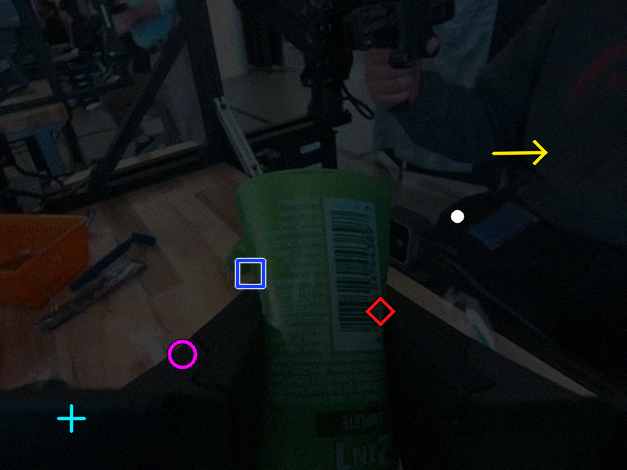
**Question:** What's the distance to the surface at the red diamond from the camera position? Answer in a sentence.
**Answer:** In camera coordinates, the surface at the red diamond has a depth of 0.092 m.

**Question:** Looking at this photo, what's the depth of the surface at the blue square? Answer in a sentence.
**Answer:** The z-distance from the camera to the surface at the blue square is 0.489 m.

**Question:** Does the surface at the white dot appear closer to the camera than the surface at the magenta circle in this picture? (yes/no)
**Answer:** no

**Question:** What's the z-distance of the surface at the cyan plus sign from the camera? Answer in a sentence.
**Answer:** By my estimate, the surface at the cyan plus sign is 0.032 m from the camera.

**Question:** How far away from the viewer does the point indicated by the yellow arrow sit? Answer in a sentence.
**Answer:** Seen from the camera, the point indicated by the yellow arrow lies at a depth of 0.771 m.

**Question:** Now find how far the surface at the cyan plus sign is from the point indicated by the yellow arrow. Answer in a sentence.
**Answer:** The straight-line distance between the point indicated by the yellow arrow and the surface at the cyan plus sign is 0.867 m.

